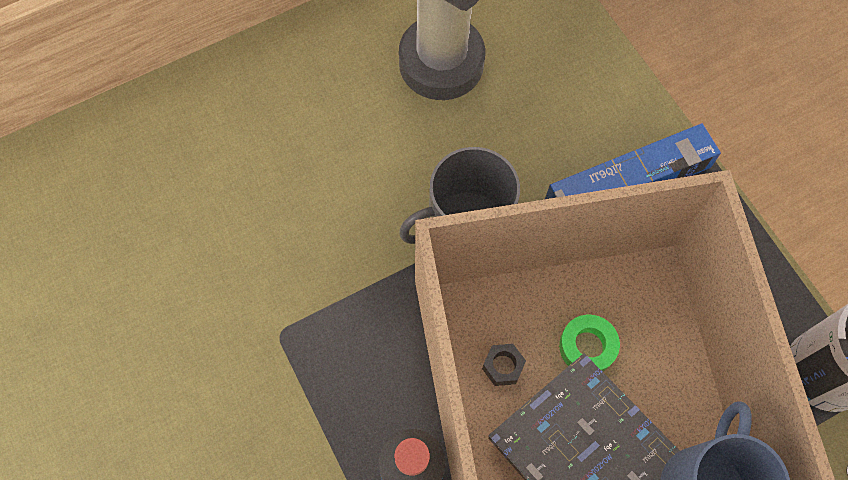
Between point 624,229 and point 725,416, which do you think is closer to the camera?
point 725,416

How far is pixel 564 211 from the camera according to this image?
32.53 inches

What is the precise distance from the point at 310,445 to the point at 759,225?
21.68 inches

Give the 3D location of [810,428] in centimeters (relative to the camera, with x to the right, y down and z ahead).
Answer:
(32.5, 15.8, 74.2)

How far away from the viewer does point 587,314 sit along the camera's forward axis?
0.951 m

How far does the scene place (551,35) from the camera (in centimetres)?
108.7

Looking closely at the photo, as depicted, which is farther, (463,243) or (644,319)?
(644,319)

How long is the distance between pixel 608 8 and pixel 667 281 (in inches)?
56.00

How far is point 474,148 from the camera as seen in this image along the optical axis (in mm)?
904

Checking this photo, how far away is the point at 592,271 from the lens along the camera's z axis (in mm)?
969

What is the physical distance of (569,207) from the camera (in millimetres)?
819

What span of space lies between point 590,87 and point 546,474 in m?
0.467

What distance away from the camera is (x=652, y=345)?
93.9 cm

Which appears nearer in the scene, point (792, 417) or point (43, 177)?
point (792, 417)

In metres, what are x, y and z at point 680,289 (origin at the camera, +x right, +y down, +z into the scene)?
(0.279, 0.054, 0.963)

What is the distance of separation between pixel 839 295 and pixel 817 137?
1.293ft

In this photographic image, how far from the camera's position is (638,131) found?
40.91 inches
